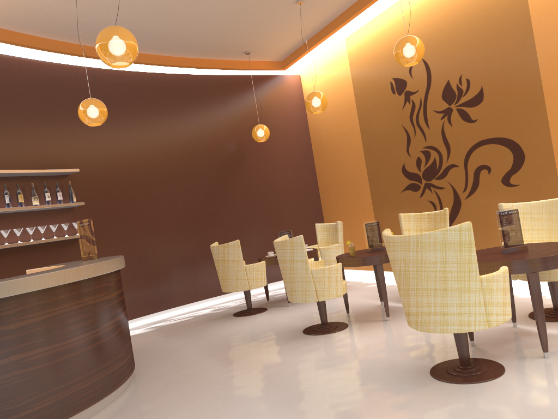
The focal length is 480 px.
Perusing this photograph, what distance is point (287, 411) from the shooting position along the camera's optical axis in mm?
3068

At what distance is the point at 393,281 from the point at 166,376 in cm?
400

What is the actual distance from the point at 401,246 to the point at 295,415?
1243 millimetres

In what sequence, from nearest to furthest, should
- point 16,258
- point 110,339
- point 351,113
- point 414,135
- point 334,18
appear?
point 110,339 → point 16,258 → point 414,135 → point 334,18 → point 351,113

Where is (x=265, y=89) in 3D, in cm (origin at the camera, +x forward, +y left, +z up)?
(876, 24, 217)

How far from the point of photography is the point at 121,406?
3.67m

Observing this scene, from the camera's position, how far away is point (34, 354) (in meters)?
3.19

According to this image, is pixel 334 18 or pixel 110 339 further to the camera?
pixel 334 18

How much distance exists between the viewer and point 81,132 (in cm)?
678

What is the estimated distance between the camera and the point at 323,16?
706cm

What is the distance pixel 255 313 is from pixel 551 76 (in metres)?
4.36

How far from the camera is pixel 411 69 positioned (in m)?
6.57

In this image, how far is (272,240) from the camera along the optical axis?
8.55 metres

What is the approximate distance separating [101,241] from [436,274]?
16.9ft

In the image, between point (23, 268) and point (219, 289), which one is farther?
point (219, 289)

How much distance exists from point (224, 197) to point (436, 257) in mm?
5574

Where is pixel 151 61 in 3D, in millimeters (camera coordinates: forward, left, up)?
(7418, 1953, 2271)

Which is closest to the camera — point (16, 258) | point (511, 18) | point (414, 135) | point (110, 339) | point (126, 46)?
point (126, 46)

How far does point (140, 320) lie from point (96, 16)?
4.20 metres

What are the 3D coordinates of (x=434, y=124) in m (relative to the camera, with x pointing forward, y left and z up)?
(6.35, -2.04, 1.12)

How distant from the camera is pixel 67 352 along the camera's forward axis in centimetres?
340

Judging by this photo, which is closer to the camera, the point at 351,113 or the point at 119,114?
the point at 119,114

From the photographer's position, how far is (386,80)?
23.1 feet
